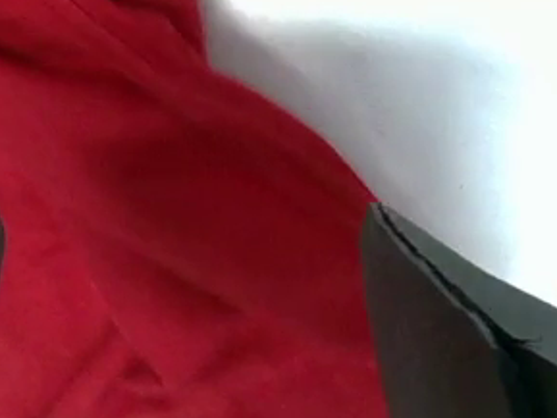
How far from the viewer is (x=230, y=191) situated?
0.705 feet

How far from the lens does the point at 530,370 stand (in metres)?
0.078

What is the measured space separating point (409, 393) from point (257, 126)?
0.106 meters

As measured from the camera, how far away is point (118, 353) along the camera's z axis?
262 millimetres

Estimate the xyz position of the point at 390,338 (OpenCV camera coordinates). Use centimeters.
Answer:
(1.9, 2.2, 13.3)

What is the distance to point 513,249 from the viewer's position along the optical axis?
0.226 meters

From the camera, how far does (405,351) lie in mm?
123

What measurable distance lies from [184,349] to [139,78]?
9.0 centimetres

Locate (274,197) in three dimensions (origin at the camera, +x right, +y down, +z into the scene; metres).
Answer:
(-0.001, -0.004, 0.220)

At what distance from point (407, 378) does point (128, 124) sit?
4.21 inches

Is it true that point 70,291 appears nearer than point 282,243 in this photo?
No

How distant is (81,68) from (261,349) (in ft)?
0.370

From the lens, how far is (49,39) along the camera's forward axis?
177mm

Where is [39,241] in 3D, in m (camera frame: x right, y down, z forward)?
(-0.081, 0.011, 0.252)

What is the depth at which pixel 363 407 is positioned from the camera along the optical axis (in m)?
0.263

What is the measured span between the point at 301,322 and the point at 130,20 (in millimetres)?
108

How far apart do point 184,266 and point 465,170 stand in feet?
0.274

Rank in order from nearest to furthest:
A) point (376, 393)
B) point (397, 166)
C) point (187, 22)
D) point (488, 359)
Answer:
point (488, 359) → point (187, 22) → point (397, 166) → point (376, 393)

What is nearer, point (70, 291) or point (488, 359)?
point (488, 359)

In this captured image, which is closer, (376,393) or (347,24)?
(347,24)

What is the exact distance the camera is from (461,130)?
208 millimetres

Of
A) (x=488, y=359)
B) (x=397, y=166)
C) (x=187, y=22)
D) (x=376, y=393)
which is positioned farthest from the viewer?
(x=376, y=393)

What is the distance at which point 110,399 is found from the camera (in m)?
0.275
